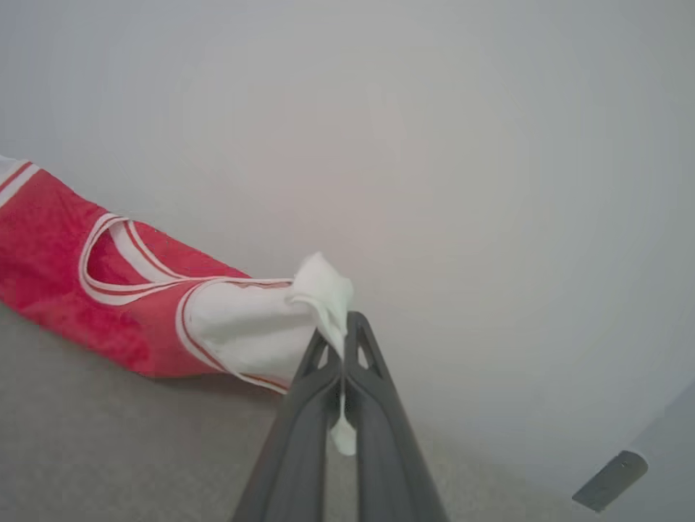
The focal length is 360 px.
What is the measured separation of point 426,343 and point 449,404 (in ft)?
0.309

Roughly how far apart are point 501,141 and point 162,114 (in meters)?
0.388

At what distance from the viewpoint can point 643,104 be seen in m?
0.271

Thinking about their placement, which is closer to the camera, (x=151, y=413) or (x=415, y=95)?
(x=151, y=413)

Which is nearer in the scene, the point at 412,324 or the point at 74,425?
the point at 74,425

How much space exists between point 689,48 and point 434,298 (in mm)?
290

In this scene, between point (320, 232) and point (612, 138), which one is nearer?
point (612, 138)

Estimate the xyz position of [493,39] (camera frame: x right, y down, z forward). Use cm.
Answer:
(11.9, -18.0, 29.0)

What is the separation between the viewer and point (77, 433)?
0.684 feet

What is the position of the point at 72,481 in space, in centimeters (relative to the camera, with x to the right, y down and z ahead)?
(-15.0, 12.0, 18.6)

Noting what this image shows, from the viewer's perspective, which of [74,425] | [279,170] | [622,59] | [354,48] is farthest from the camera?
[279,170]

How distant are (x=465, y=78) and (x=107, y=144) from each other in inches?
18.38

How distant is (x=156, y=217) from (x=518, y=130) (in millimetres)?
462

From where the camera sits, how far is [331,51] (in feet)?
1.104

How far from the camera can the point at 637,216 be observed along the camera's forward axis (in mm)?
303

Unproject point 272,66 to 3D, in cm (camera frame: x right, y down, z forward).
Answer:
(-7.6, -19.9, 36.2)

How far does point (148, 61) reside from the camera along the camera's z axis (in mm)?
410

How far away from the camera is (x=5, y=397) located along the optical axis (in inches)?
8.41

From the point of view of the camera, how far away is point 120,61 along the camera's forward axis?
0.423m

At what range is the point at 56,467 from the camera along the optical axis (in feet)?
0.621

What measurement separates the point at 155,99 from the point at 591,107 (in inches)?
18.03

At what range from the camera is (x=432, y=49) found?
30.7 centimetres

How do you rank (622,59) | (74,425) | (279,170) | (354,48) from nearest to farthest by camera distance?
(74,425)
(622,59)
(354,48)
(279,170)
